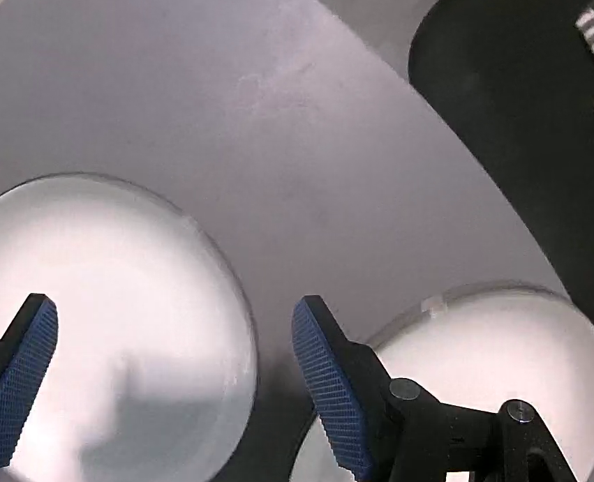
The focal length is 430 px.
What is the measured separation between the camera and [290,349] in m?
0.201

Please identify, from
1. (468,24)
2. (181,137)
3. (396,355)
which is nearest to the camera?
(396,355)

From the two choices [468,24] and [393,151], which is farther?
[468,24]

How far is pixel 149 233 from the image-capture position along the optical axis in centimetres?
17.6

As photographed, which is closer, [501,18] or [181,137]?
[181,137]

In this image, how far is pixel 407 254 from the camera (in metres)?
0.202

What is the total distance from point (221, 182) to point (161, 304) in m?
0.063

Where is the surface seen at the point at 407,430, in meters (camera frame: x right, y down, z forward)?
(0.023, 0.036, 0.076)

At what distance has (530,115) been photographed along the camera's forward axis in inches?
16.75

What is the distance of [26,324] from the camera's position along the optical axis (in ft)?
0.281

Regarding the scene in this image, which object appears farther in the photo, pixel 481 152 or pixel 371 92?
pixel 481 152

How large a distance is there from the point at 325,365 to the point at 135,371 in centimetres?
12.9

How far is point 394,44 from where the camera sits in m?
0.895

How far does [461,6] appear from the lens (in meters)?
0.418

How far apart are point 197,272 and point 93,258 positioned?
5.5 cm

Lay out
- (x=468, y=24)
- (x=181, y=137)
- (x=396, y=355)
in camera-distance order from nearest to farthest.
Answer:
1. (x=396, y=355)
2. (x=181, y=137)
3. (x=468, y=24)

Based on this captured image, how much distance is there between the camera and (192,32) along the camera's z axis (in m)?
0.194

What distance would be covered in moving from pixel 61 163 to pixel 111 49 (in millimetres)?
67

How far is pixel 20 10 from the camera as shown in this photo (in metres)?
0.188

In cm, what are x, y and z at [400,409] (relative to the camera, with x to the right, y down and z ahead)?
(2.2, 3.4, 8.1)

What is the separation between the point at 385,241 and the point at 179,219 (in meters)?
0.096

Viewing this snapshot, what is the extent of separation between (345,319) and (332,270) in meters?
0.024

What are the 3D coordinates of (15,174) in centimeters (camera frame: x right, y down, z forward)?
(-15.1, -3.5, 19.4)
